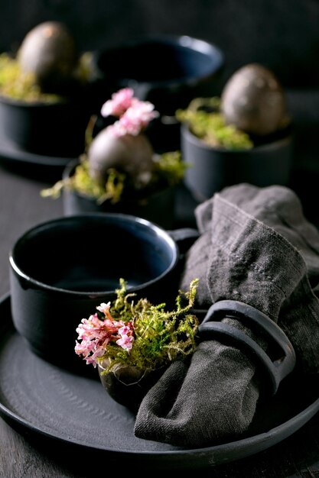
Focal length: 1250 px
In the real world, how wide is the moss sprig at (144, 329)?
roughly 6.5cm

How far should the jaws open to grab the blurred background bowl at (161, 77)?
Around 10.1cm, I'd say.

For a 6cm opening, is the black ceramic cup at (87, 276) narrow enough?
No

